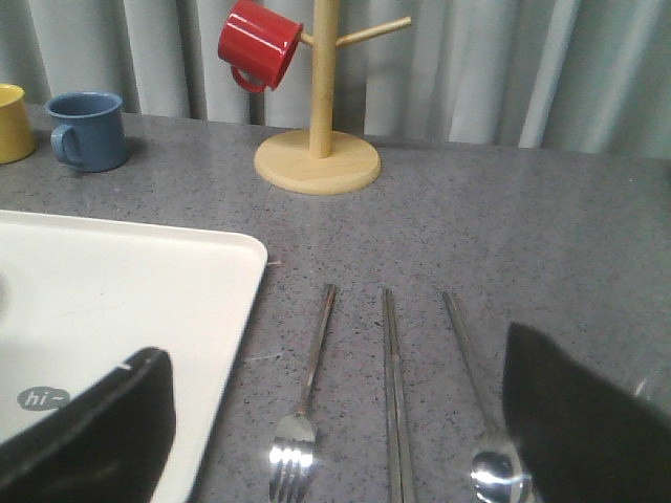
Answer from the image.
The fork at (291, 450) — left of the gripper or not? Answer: yes
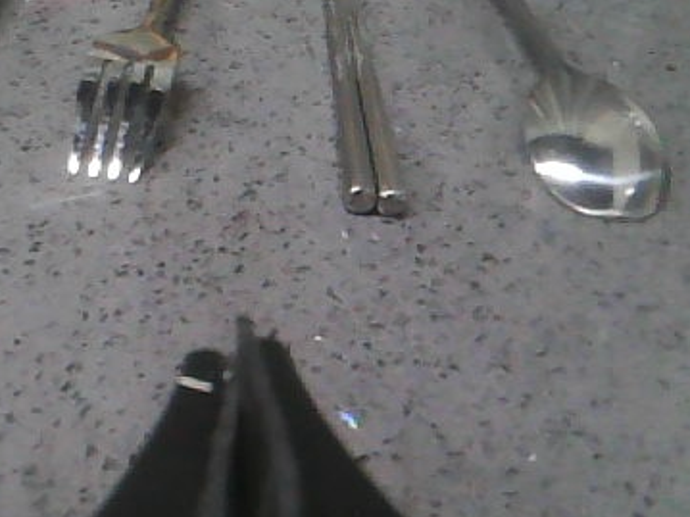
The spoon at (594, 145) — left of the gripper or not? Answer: no
